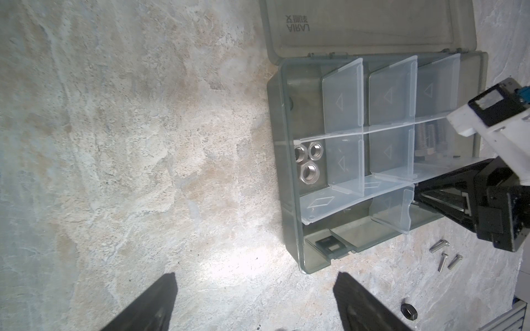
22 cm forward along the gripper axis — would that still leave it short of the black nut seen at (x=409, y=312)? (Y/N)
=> N
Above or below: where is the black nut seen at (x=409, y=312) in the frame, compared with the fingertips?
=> below
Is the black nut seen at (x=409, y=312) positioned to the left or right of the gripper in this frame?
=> right
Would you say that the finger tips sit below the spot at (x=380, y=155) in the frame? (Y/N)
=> Y
